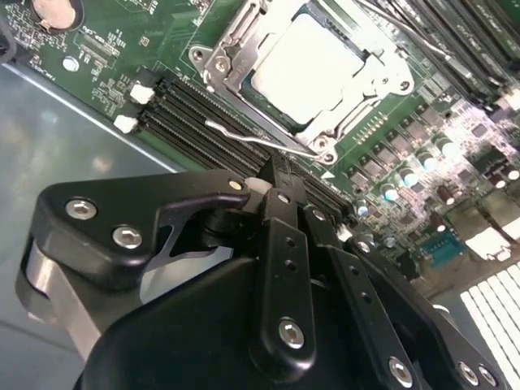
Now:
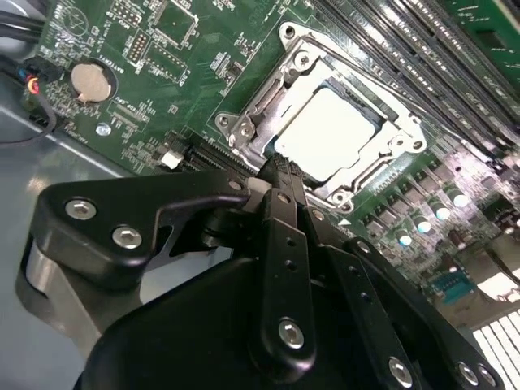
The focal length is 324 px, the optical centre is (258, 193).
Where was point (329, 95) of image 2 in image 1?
[309, 22]
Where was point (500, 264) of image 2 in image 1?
[491, 222]
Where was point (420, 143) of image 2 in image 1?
[407, 84]
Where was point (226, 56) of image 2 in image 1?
out of view
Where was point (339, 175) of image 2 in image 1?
[320, 119]
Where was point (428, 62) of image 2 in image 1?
out of view
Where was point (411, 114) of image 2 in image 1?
[397, 49]
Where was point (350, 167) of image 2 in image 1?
[332, 110]
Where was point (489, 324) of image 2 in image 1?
[477, 284]
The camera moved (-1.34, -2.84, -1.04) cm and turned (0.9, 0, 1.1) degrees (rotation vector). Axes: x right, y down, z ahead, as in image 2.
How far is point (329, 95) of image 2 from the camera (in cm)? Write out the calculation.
Match in image 1: (309, 22)
Lens distortion: small
Without the rotation = (309, 22) rotated by (-0.9, 0, -1.1) degrees = (305, 28)
Disparity in y = 28 - 95 = -67 px
Pixels from centre = 28 - 193 = -165 px
Depth = (focal length * move down - pixels from centre * move ahead) / disparity = (324 * (-2.84) - (-165) * (-1.04)) / (-67) = (-920.16 - 171.6) / (-67) = -1091.76 / (-67) = 16.3 cm
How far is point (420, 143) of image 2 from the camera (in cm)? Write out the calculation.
Match in image 1: (407, 84)
Lens distortion: small
Without the rotation = (407, 84) rotated by (-0.9, 0, -1.1) degrees = (404, 87)
Disparity in y = 87 - 143 = -56 px
Pixels from centre = 87 - 193 = -106 px
Depth = (focal length * move down - pixels from centre * move ahead) / disparity = (324 * (-2.84) - (-106) * (-1.04)) / (-56) = (-920.16 - 110.24) / (-56) = -1030.4 / (-56) = 18.4 cm
